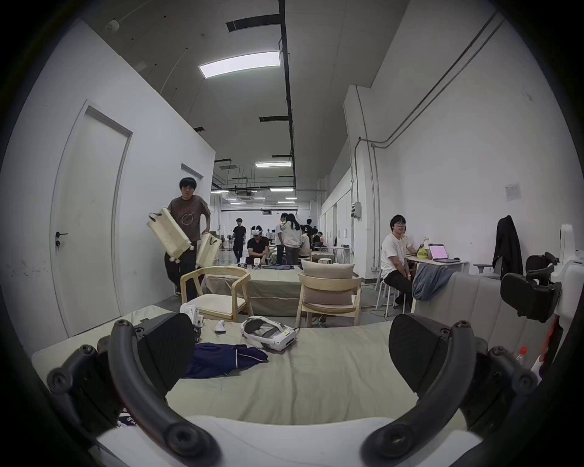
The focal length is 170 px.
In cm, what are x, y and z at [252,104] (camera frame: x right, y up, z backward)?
(-126.9, 420.5, -450.8)

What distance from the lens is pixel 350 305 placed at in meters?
1.344

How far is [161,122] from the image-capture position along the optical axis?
1725 millimetres

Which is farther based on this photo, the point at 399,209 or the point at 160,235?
the point at 399,209

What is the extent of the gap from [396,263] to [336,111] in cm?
545.5

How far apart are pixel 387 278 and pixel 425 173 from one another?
1866 millimetres

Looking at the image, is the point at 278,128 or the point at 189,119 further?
the point at 278,128

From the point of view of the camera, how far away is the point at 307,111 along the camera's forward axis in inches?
193.52

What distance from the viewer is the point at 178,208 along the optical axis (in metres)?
1.852

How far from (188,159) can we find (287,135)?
508.2 cm

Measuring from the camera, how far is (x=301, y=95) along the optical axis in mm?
4147

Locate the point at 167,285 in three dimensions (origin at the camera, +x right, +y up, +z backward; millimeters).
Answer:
(-1964, -810, -2205)

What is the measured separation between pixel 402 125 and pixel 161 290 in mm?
5238

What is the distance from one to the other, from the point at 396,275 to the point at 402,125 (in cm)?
296.8

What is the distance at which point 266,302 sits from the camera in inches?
78.33

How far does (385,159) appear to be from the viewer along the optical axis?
135.52 inches

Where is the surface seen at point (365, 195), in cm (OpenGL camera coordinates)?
(163.4, 87.6, -359.0)

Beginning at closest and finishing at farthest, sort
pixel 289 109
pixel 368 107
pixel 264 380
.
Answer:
1. pixel 264 380
2. pixel 289 109
3. pixel 368 107

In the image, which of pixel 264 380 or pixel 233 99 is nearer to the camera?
pixel 264 380

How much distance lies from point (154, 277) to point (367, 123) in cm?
541.3

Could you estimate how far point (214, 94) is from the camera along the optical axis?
3.768 m

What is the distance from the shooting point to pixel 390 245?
194.9 centimetres

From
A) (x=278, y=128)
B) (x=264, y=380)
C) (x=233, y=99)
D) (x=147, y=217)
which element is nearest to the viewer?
(x=264, y=380)
